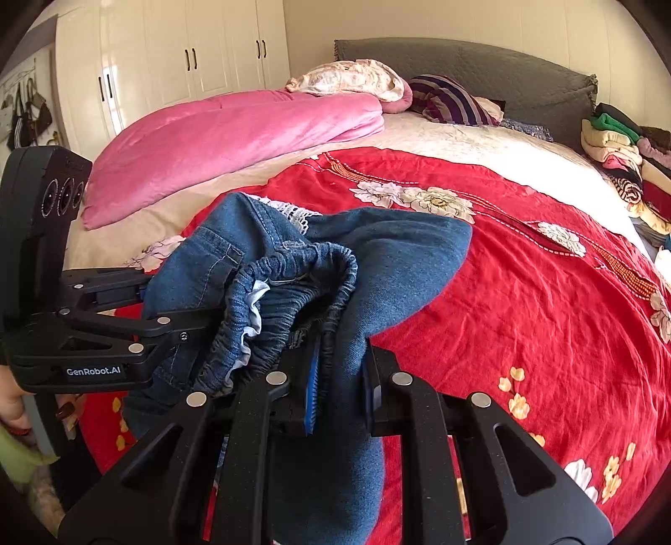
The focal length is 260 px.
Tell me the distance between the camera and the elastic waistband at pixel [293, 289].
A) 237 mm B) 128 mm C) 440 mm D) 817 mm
B
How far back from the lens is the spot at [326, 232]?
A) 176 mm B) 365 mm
A
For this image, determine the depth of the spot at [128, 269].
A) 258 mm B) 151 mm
B
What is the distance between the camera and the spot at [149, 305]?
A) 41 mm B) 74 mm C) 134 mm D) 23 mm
C
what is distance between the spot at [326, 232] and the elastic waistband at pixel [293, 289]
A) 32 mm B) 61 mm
B
